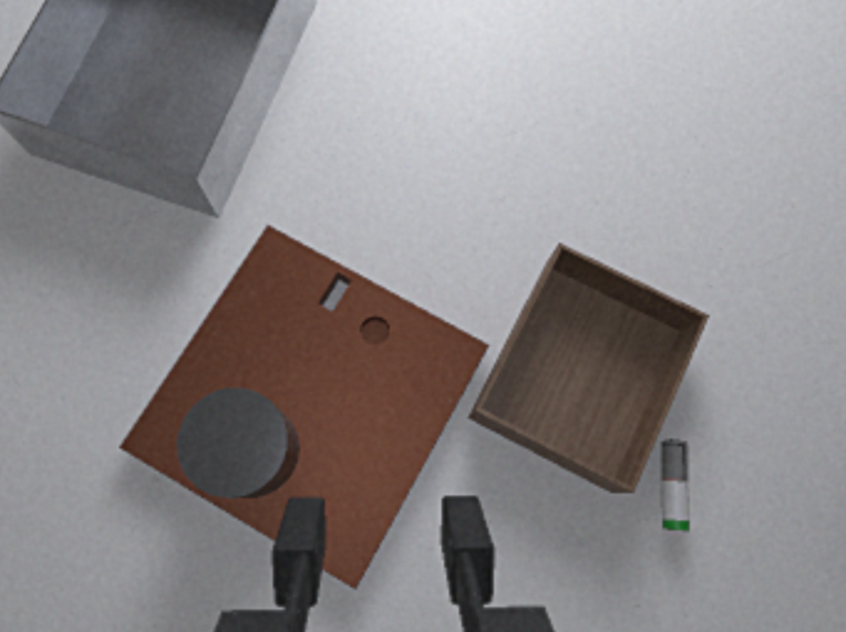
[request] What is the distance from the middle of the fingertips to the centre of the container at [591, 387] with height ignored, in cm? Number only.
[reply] 14
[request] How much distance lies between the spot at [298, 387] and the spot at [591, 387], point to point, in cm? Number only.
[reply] 17
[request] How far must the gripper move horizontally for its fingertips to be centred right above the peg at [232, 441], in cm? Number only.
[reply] 8
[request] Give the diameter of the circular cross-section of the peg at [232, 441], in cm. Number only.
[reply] 5
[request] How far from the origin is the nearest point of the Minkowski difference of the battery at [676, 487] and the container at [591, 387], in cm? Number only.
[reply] 1
